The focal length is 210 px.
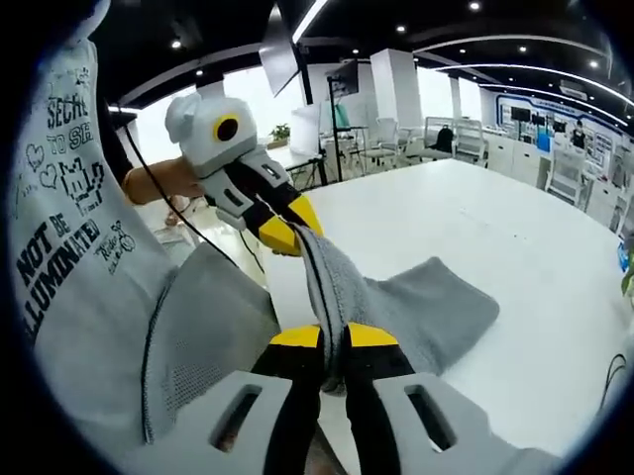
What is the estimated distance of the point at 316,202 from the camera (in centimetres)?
74.6

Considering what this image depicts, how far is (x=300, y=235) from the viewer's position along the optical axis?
0.173 meters

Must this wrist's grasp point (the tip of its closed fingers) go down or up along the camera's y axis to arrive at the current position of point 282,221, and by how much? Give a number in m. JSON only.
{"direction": "up", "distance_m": 0.064}

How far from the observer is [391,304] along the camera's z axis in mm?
303

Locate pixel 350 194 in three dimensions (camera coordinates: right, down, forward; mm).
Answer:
(83, -135, 763)

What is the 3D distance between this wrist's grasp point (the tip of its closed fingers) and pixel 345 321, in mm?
13

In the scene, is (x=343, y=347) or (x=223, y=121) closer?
(x=343, y=347)

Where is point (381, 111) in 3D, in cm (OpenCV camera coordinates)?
(125.6, -277.7, 417.0)

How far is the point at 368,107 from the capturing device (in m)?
4.577

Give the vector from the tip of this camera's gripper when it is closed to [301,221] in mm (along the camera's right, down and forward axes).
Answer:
(-35, -64, 61)

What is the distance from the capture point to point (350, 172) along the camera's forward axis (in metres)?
3.498

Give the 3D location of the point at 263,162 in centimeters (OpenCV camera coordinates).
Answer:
(-6.9, -7.3, 20.8)

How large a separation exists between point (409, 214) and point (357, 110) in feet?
16.351

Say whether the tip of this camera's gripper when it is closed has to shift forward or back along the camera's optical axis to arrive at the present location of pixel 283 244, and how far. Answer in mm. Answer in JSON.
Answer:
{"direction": "forward", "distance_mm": 46}

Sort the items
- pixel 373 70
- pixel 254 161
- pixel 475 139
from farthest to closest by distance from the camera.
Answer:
1. pixel 373 70
2. pixel 475 139
3. pixel 254 161

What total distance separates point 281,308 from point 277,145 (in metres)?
3.135

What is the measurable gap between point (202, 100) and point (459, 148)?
3.189 metres

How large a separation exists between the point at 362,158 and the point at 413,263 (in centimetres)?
340.7

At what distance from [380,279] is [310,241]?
253mm

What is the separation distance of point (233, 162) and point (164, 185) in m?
0.116

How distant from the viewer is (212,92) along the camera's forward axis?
3442 millimetres

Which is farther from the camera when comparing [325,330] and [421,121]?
[421,121]

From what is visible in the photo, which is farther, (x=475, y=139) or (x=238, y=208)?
(x=475, y=139)

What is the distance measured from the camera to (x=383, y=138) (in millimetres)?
3304

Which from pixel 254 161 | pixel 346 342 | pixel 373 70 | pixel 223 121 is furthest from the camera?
pixel 373 70

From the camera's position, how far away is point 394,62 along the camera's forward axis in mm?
3289

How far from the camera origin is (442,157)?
2361mm
